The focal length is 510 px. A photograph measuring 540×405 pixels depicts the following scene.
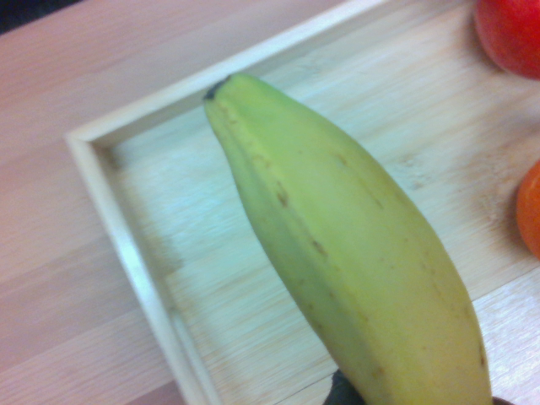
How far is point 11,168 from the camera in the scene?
0.872 feet

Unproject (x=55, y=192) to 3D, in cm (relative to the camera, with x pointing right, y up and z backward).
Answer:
(-11.1, 0.6, -26.5)

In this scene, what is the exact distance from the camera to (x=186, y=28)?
0.904 ft

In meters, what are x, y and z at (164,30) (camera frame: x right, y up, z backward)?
(-0.057, 0.092, -0.275)

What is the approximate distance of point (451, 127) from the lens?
26.8 centimetres

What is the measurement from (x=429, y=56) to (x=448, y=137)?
0.144 feet

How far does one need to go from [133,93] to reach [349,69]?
0.115 m

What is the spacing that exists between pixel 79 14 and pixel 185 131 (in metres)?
0.086

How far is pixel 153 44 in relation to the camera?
27.4cm

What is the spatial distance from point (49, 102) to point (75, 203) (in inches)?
2.19

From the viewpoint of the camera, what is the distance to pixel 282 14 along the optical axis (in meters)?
0.279

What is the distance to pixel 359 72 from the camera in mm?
268

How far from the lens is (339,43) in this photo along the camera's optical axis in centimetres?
26.9

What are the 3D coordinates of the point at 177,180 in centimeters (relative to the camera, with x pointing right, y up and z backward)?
(-4.8, 1.2, -26.2)

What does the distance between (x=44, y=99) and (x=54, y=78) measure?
0.012 metres

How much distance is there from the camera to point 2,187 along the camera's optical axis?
26.5cm

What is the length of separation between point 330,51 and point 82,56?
0.131 metres

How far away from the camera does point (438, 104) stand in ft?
0.880
